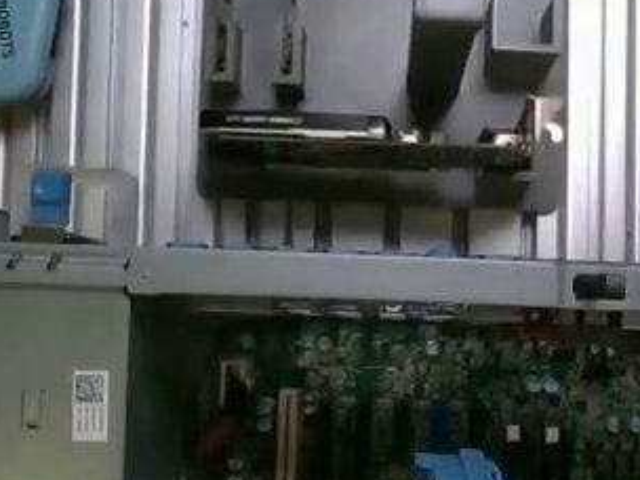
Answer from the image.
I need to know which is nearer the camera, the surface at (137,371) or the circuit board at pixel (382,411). the surface at (137,371)
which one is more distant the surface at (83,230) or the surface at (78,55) the surface at (78,55)
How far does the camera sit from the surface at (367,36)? 0.479 m
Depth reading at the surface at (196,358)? 0.409 m
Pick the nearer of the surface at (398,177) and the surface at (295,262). the surface at (295,262)
